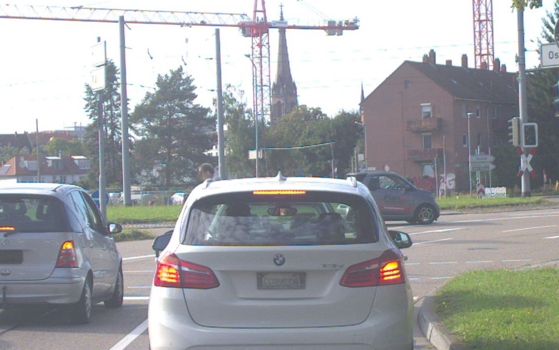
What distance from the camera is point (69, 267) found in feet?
60.5

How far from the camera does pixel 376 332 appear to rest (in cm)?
1091

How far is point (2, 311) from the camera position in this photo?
61.0 feet

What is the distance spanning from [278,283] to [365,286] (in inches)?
21.7

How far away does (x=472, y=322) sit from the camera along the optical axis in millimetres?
16377

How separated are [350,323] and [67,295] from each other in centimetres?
786

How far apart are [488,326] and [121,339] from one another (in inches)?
156

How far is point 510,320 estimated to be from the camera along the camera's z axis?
15893mm

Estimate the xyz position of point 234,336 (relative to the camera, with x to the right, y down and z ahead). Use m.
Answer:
(-0.29, 1.01, 10.85)

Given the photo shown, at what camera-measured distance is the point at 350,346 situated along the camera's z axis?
10.8m

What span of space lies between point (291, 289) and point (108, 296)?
8554 mm

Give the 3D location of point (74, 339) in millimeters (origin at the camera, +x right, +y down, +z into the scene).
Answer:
(-2054, 1634, 17189)

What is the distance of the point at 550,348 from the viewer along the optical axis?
13487mm

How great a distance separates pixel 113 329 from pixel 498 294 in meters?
4.49

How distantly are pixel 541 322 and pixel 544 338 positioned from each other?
1.30m

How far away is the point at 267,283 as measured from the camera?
36.0 feet

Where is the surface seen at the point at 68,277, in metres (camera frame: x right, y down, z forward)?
(-2.26, 1.09, 18.43)

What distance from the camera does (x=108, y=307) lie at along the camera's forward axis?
21.2 m
